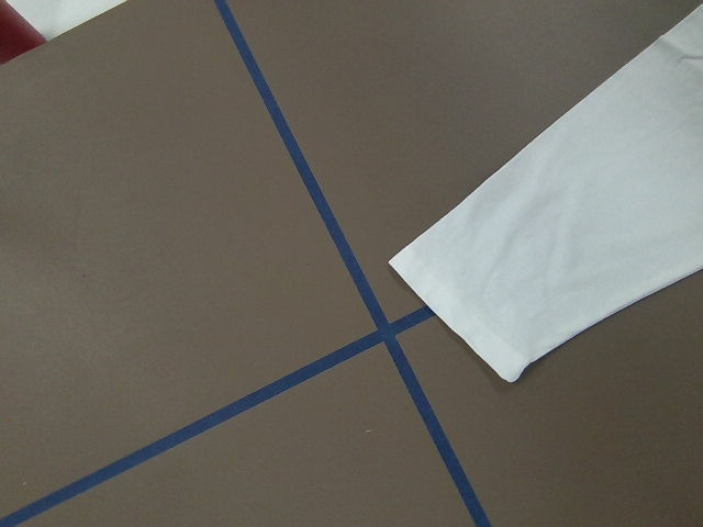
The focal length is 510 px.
point (444, 240) observed depth	0.413 m
point (533, 401) distance from point (443, 391)	0.066 m
point (133, 70)/point (628, 181) closer to camera	Point (628, 181)
more distant of point (443, 391) / point (164, 144)	Point (164, 144)
point (533, 401) distance to camera	0.380 m
est. distance point (133, 70) to point (164, 144)	0.085 m
point (427, 103) distance to camera	0.442 m
